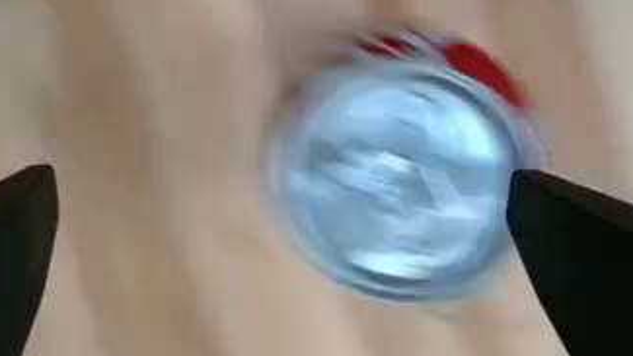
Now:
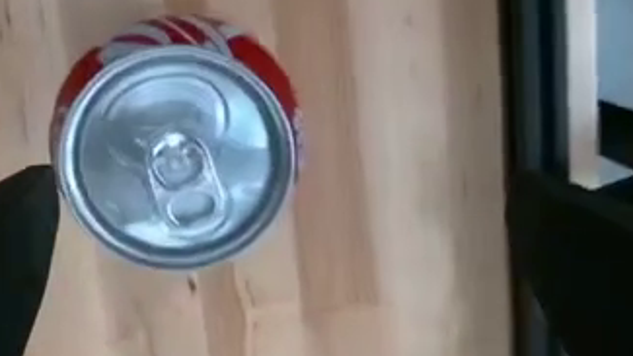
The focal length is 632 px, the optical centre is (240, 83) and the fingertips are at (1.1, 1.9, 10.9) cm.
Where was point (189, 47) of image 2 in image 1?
[399, 63]
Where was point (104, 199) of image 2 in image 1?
[331, 232]
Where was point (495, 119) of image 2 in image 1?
out of view
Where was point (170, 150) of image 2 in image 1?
[392, 174]
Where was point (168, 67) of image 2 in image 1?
[379, 86]
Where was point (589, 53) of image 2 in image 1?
out of view
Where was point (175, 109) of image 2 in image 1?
[394, 129]
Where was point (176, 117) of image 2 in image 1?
[395, 138]
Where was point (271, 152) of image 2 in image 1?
[500, 164]
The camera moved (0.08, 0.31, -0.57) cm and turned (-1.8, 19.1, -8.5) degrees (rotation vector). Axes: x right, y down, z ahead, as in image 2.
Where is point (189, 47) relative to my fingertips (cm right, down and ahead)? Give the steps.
Match in image 1: (399, 63)
Lens distortion: small
Corrected for the turn = (399, 63) rotated by (1.8, -19.1, 8.5) degrees = (188, 51)
Shift in y = 51 − 47 = 4 px, too small to triangulate
Depth ≈ 14.3 cm
Right of the camera = (x − centre x) × depth / focal length = (189 − 240) × 14.3 / 632 = -1.2 cm
Down from the camera = (y − centre y) × depth / focal length = (47 − 83) × 14.3 / 632 = -0.8 cm
Offset = (right, down, depth) − fingertips = (-1.2, -0.8, 14.3) − (1.1, 1.9, 10.9) = (-2.3, -2.7, 3.4) cm
If I closed now, would that point be between the fingertips? no
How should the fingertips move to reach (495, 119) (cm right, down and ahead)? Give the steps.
Match in image 1: out of view, so can't triangulate
Depth ≈ 27.7 cm
Right of the camera = (x − centre x) × depth / focal length = (495 − 240) × 27.7 / 632 = 11.2 cm
Down from the camera = (y − centre y) × depth / focal length = (119 − 83) × 27.7 / 632 = 1.6 cm
Offset = (right, down, depth) − fingertips = (11.2, 1.6, 27.7) − (1.1, 1.9, 10.9) = (10.1, -0.3, 16.8) cm
If I closed now, would that point be between the fingertips? no
